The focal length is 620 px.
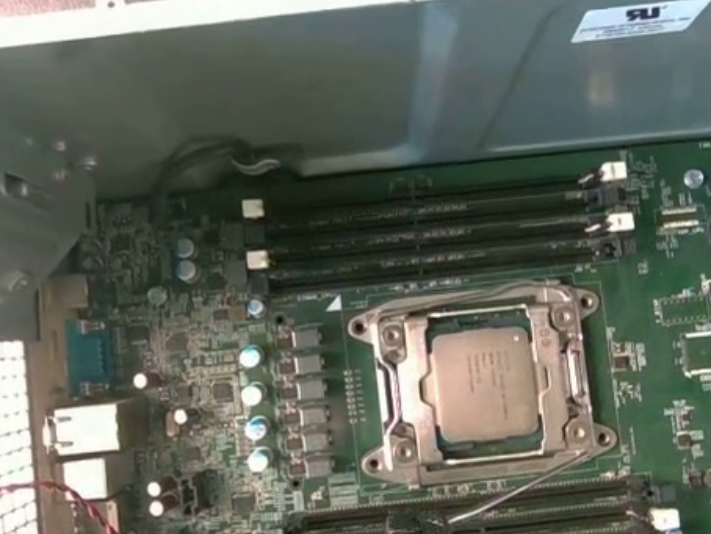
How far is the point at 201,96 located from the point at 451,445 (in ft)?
0.520

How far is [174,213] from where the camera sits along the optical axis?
0.263m

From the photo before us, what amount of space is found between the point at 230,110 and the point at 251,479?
0.145m

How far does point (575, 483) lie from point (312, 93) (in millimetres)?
179

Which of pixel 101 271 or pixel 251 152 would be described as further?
pixel 101 271

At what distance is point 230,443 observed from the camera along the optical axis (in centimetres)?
25.1

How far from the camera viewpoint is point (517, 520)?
0.238 metres

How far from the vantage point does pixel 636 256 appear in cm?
25.2

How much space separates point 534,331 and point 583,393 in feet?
0.103

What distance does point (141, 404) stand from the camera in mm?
248

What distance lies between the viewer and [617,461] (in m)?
0.243

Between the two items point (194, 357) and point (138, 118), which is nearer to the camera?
point (138, 118)

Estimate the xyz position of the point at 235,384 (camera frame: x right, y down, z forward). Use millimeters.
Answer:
(-49, 48, 253)

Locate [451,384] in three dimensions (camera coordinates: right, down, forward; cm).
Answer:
(3.8, 4.7, 24.2)

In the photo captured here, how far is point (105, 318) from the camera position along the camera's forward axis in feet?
0.847

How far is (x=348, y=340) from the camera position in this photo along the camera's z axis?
253mm

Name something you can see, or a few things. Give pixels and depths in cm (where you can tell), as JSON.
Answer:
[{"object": "cpu cover", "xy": [398, 381], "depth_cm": 24.6}, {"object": "grey sheet-metal case wall", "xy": [353, 66], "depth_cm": 17.0}, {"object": "thin bright wire lever", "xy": [505, 494]}]

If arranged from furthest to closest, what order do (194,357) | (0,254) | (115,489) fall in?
(194,357) > (115,489) > (0,254)
